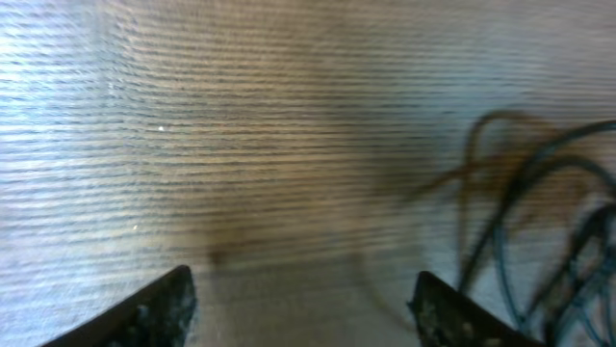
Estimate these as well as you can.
1. Has point column 553, row 49 got more than 7.8 inches of space between it and the camera? True or false?
False
2. For this image, determine the depth of point column 177, row 318. Measure in inches. Roughly is fine.
3 inches
3. how far apart point column 177, row 318 and point column 423, row 155
Measure in inches. Roughly is fine.
4 inches
4. Give me the depth of point column 419, row 257. Measure in inches. Roughly is fine.
5 inches
5. How far from the camera would you say point column 332, row 147 is (inches)? Roughly is fine.
4 inches
